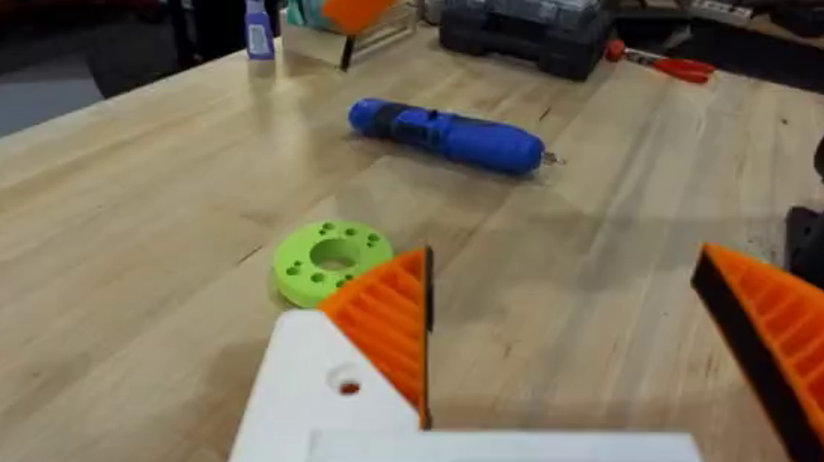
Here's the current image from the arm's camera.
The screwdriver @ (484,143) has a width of 0.04 m.
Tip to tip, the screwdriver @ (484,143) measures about 0.23 m.
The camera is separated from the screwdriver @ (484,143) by 0.54 m.
